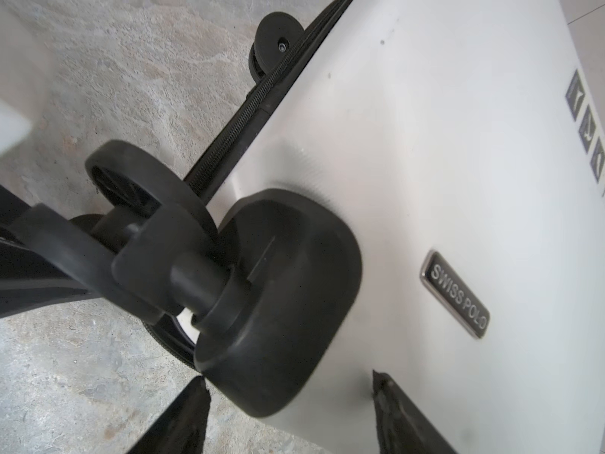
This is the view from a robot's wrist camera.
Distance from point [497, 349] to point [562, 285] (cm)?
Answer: They're about 7.0 cm apart.
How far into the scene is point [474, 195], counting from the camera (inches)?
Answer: Maybe 5.3 in.
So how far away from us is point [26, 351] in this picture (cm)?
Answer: That's 18.4 cm.
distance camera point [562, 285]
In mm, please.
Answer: I'd say 164 mm.
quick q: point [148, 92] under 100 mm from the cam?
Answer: no
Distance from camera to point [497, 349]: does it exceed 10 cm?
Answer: yes
